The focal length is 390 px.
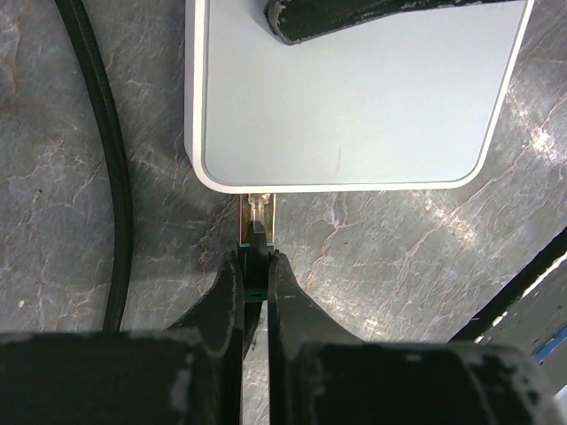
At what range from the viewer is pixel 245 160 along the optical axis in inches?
4.56

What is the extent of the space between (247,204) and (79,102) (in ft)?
0.196

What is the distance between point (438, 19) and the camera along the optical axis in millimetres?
112

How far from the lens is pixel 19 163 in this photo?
111mm

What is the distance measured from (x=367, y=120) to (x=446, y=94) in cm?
2.8

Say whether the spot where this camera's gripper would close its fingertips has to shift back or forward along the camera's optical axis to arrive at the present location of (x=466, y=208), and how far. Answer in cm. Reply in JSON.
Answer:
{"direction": "forward", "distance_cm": 3.3}

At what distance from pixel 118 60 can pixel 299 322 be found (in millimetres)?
89

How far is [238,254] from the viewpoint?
132mm

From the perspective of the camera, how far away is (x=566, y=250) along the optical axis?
8.70 inches

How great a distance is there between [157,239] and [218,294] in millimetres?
49

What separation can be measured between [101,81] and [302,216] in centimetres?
8.5

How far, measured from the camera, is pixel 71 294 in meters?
0.134

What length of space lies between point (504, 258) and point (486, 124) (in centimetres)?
10.1

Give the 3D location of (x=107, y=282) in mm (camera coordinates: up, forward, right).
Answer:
(-26, 137, -65)

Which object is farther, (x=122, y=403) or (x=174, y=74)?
(x=174, y=74)

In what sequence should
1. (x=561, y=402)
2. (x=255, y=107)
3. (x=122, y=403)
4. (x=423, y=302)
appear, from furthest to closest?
(x=561, y=402)
(x=423, y=302)
(x=255, y=107)
(x=122, y=403)

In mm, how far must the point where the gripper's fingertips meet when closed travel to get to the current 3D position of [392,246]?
66

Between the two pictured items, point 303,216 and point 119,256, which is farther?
point 303,216

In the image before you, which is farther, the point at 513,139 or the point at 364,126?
the point at 513,139

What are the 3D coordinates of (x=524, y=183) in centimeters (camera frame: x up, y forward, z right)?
(1.4, 18.8, 11.4)

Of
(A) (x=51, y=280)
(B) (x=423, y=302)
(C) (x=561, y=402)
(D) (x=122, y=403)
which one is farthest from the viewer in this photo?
(C) (x=561, y=402)

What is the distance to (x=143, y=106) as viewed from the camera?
0.117 metres

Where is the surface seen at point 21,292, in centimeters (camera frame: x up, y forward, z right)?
(-2.8, 12.8, -9.1)

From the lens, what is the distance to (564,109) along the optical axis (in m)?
0.176

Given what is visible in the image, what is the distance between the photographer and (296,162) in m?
0.120

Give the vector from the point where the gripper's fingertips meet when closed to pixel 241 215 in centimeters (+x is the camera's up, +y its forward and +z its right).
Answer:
(1.8, -1.9, -0.4)

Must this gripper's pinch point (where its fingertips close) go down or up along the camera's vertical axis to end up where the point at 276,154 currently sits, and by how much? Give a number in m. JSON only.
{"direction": "up", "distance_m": 0.037}
